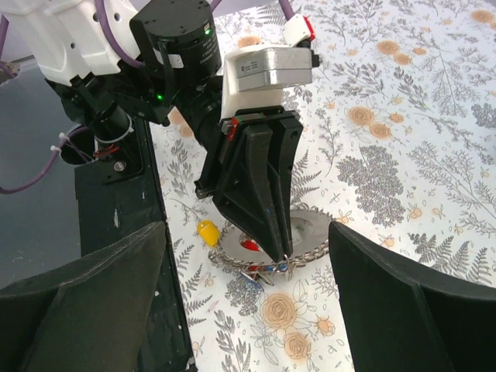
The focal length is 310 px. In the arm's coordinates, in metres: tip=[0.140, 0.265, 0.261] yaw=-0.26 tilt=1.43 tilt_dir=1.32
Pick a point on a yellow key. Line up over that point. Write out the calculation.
Yellow key: pixel (206, 231)
Where the gripper would land: (268, 315)
Gap right in the picture ≈ -0.078 m
Gap up in the picture ≈ 0.101 m
Picture right, in the arm's axes = (cos(yaw), sin(yaw)) = (cos(-0.26), sin(-0.26)) = (0.966, -0.257)
Picture up, in the arm's axes = (-sin(yaw), cos(yaw)) = (0.257, 0.966)
Move = gap right × picture right + gap up × picture up = -0.078 × (0.966, -0.257) + 0.101 × (0.257, 0.966) = (-0.049, 0.118) m
New position = tip + move = (0.140, 0.265) + (-0.049, 0.118) = (0.091, 0.383) m
Distance to move = √((-0.049)² + 0.118²) = 0.128 m
Lined up before moving (within 0.02 m)? 0.128 ≥ 0.02, so no
